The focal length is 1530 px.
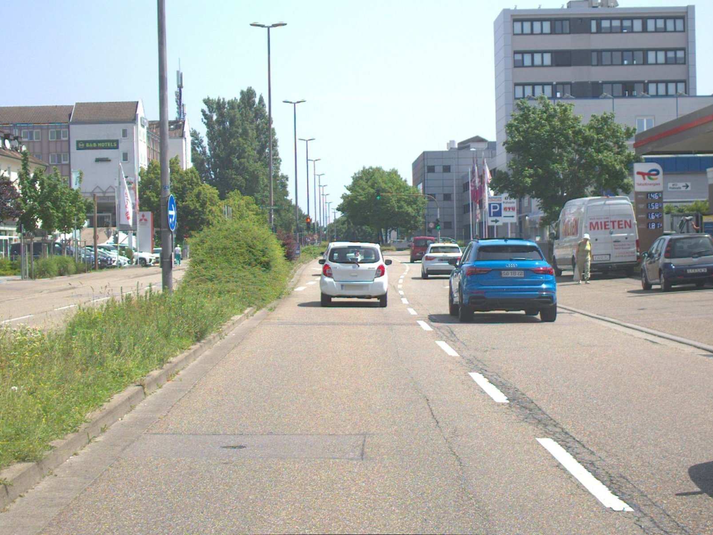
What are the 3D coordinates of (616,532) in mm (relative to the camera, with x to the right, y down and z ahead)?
(1409, 1427, 8270)

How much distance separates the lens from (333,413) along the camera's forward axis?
45.5ft

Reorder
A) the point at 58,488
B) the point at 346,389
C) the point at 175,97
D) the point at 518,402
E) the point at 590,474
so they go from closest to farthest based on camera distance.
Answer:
the point at 58,488
the point at 590,474
the point at 518,402
the point at 346,389
the point at 175,97

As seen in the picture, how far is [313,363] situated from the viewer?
1965 cm

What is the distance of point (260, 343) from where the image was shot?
76.7 ft

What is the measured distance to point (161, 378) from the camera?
15.8 m

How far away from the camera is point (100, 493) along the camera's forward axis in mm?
9454

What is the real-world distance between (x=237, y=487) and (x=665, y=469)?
10.0ft

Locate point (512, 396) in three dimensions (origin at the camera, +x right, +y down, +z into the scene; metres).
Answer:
(1.58, 1.30, 15.51)

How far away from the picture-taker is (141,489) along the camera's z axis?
9582mm

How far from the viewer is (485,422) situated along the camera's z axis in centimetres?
1332

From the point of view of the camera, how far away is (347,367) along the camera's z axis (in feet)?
62.8

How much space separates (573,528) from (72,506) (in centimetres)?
288

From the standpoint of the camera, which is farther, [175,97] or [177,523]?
[175,97]

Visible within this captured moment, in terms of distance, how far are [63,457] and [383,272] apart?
25.7m

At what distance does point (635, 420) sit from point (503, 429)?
4.44ft

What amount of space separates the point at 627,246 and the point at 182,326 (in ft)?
109

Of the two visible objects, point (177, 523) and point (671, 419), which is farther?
point (671, 419)

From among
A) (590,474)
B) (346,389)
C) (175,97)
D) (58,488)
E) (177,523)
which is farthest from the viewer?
(175,97)

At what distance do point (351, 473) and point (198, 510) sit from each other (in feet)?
5.50

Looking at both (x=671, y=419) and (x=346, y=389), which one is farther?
(x=346, y=389)

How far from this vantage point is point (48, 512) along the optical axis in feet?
28.6

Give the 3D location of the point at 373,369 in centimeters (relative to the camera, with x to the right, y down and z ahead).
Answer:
(21, 125, 1875)
